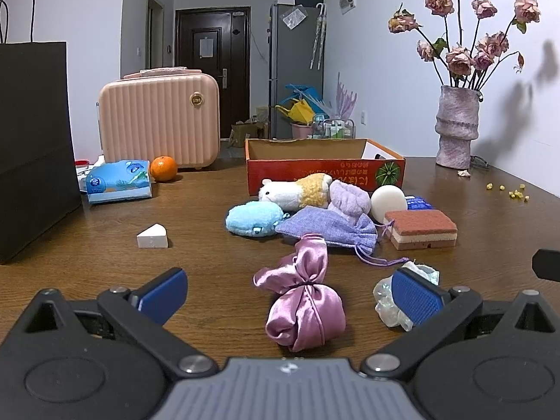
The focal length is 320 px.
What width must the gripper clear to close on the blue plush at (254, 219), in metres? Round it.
roughly 0.09 m
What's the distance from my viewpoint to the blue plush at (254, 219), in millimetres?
roughly 454 mm
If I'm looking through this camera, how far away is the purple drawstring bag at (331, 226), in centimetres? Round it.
roughly 43 cm
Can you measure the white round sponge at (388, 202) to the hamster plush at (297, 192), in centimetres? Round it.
roughly 15 cm
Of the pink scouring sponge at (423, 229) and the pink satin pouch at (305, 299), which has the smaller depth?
the pink satin pouch
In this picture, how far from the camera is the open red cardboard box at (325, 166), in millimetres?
roughly 622 mm
